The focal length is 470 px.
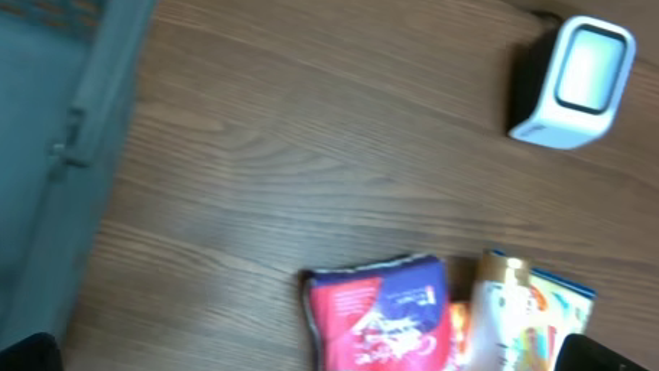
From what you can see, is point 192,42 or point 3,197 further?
point 192,42

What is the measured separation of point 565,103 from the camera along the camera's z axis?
1.651 feet

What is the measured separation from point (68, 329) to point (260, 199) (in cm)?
20.8

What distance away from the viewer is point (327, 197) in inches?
18.98

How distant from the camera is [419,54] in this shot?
1.765ft

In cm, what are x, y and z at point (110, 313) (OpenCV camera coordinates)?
(-19.7, 11.6, 40.7)

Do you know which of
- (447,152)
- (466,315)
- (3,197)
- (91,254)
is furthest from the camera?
(447,152)

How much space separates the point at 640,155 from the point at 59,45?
0.667 meters

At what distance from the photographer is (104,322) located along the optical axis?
404 mm

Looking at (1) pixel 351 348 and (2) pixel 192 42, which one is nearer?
(1) pixel 351 348

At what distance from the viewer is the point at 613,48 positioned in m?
0.503

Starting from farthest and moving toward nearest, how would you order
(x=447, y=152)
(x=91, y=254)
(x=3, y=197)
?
1. (x=447, y=152)
2. (x=91, y=254)
3. (x=3, y=197)

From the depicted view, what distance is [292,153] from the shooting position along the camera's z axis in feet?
1.568

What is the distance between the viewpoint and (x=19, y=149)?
38.1cm

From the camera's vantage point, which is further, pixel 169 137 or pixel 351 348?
pixel 169 137

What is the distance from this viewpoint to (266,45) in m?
0.486

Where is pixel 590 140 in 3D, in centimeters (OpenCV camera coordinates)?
(28.8, -4.9, 53.7)

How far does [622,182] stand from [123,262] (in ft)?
1.902

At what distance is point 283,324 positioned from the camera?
45.1 cm

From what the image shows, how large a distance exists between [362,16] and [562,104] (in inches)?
9.11

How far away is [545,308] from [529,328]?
0.033 meters

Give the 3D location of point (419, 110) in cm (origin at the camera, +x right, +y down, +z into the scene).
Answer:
(9.8, -8.3, 52.8)

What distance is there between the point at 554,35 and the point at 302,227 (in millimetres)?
330
